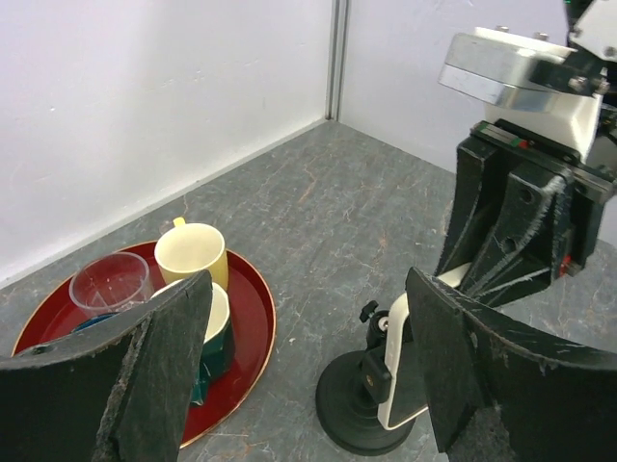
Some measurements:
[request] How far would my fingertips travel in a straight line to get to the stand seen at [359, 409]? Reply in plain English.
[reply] The stand seen at [359, 409] sits 12.0 inches from the gripper's fingertips.
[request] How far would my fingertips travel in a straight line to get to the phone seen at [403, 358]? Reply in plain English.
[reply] The phone seen at [403, 358] sits 5.0 inches from the gripper's fingertips.
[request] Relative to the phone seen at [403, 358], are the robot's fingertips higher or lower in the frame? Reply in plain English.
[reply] In the frame, the robot's fingertips appear higher than the phone seen at [403, 358].
